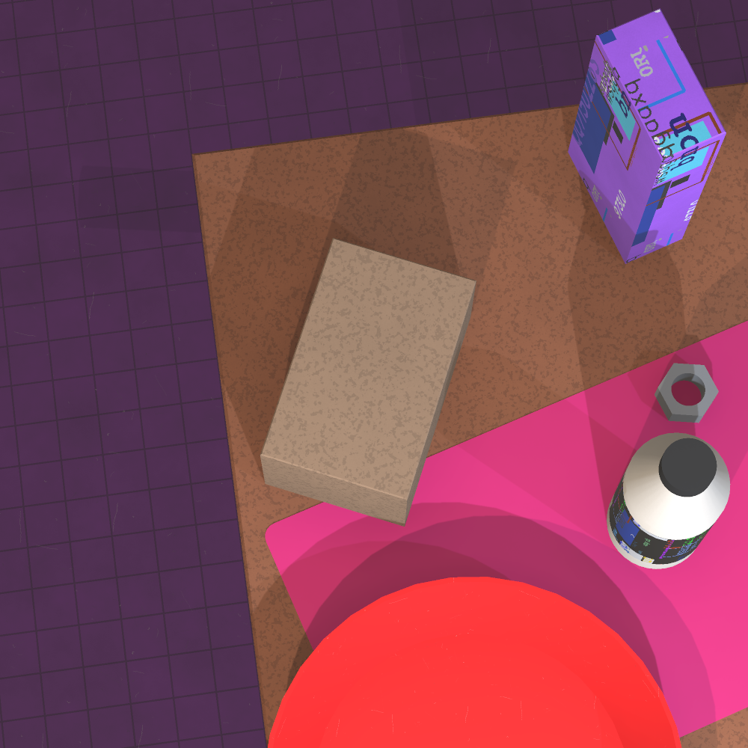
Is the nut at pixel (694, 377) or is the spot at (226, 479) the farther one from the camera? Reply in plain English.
The spot at (226, 479) is more distant.
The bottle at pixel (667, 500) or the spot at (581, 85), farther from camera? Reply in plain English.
It's the spot at (581, 85).
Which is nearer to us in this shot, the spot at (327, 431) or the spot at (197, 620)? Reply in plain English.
The spot at (327, 431), it seems.
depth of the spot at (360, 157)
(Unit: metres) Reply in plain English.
The camera is 1.45 m from the spot at (360, 157).
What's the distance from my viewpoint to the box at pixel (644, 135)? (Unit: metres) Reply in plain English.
Roughly 1.27 m from the viewpoint.
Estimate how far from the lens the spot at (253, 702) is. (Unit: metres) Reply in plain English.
2.12 m from the camera.
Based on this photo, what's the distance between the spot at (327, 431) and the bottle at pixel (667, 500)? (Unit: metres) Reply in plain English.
approx 0.20 m
